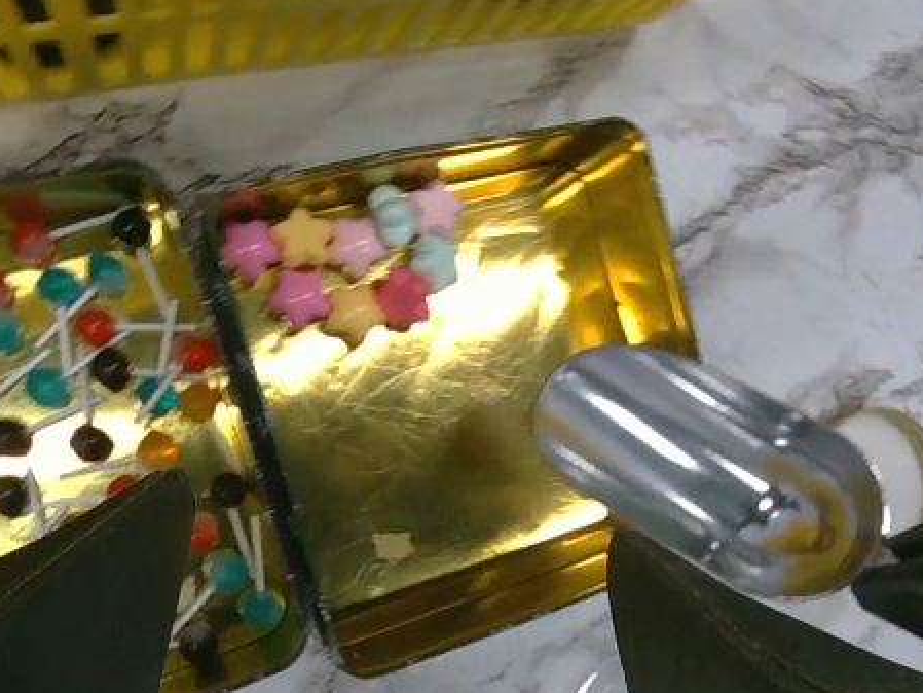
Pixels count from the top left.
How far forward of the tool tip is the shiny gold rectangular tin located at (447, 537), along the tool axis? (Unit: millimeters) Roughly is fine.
About 104 millimetres, forward only.

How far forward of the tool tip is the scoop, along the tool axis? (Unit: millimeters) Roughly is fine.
About 74 millimetres, forward only.

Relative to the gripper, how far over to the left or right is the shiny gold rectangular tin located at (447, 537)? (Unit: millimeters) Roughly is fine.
Probably 15 millimetres right.

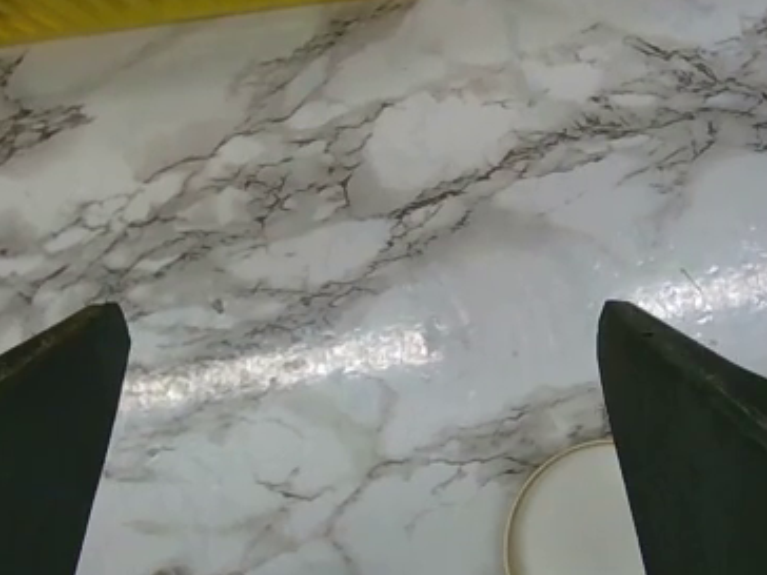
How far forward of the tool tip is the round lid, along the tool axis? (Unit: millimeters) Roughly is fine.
About 19 millimetres, forward only.

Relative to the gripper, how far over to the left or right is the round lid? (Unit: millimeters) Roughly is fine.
Probably 77 millimetres right.

